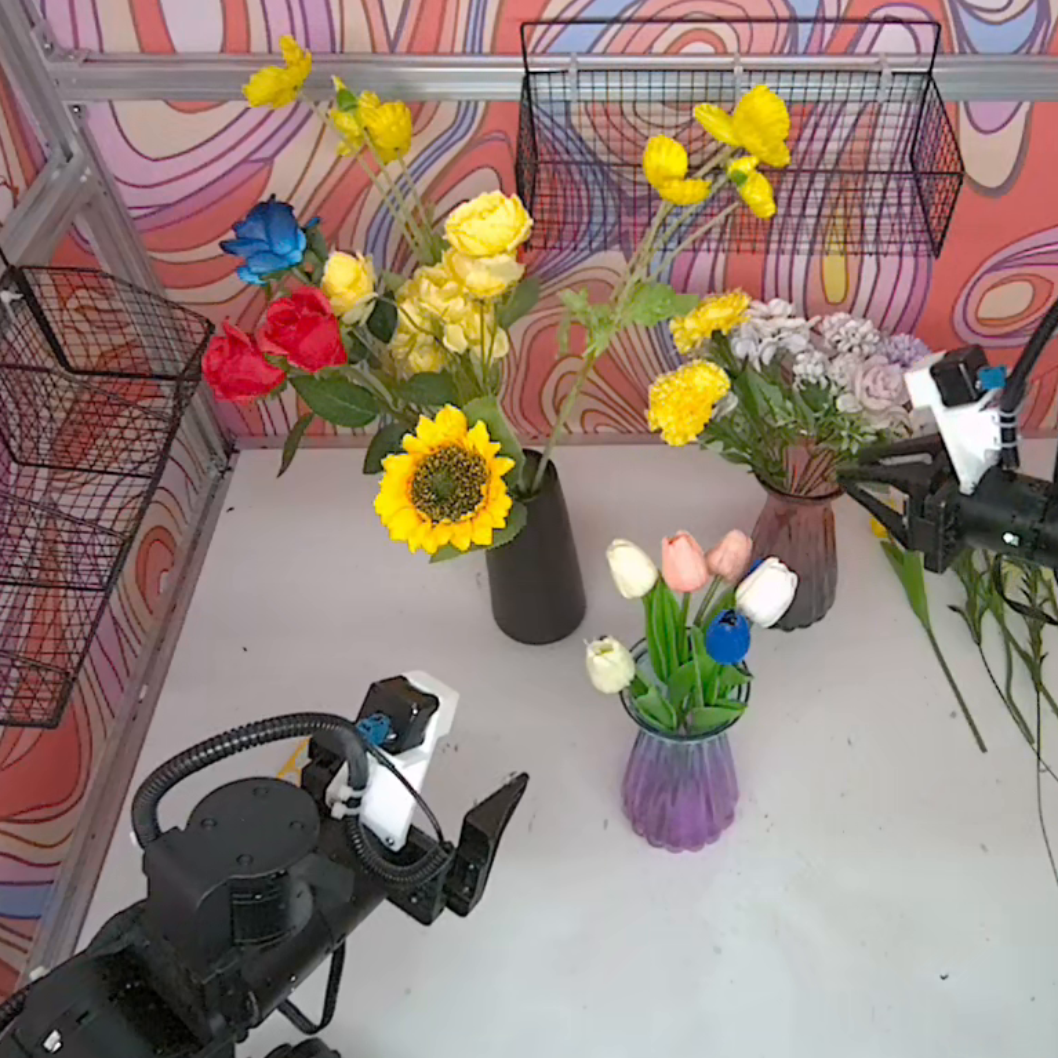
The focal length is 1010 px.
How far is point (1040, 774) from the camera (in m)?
0.952
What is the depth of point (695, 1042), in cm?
83.7
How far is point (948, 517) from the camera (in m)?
0.681
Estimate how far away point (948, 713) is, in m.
0.990
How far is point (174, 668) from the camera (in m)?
1.029
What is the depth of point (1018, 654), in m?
1.033
